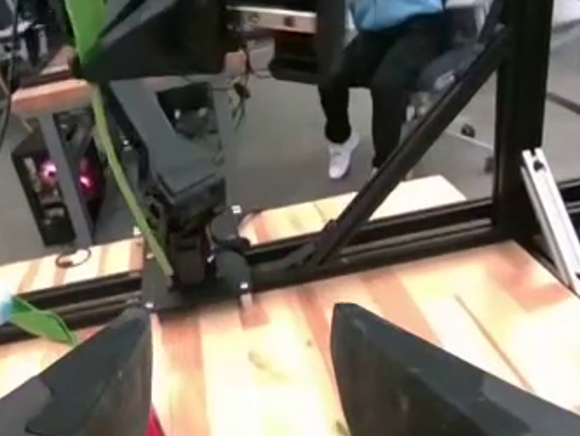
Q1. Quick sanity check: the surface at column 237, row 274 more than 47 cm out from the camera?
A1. Yep

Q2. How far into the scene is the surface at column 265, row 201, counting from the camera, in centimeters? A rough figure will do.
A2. 245 cm

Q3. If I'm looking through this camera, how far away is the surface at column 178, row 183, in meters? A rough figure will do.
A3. 0.56 m

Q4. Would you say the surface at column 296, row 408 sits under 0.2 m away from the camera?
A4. Nope

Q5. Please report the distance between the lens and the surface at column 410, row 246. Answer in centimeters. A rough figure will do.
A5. 67 cm

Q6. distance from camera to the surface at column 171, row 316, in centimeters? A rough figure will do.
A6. 62 cm

